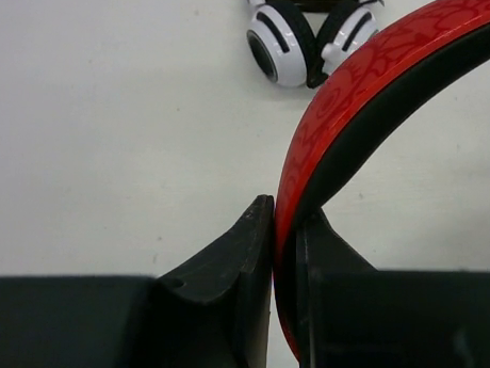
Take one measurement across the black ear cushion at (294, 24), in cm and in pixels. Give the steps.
Actual span ≈ 7.2 cm
Opposite edges: (280, 0), (315, 58)
Apparent span = √((315 - 280)² + (58 - 0)²) = 68 px
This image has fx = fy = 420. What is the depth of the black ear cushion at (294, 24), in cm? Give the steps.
Depth = focal length × actual span / apparent span = 420 × 7.2 / 68 = 44.5 cm
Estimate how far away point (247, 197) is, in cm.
49.2
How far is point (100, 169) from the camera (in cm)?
48.0
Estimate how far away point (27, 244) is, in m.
0.456
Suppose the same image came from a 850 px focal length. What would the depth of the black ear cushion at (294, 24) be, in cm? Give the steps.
Depth = focal length × actual span / apparent span = 850 × 7.2 / 68 = 90.0 cm
